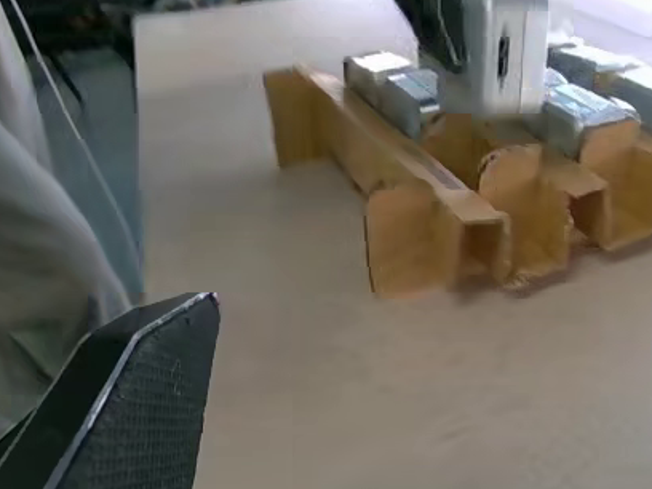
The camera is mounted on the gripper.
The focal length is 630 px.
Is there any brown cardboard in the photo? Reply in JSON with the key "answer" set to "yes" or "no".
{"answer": "yes"}

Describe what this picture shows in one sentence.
A dark, textured gripper finger reaches in at the lower left over a pale tabletop, where brown cardboard channels hold silvery box-shaped items near the top right.

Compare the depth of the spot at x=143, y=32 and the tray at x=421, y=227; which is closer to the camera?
The tray at x=421, y=227.

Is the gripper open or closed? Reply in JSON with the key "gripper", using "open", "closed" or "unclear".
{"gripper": "open"}

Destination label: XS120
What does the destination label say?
XS120

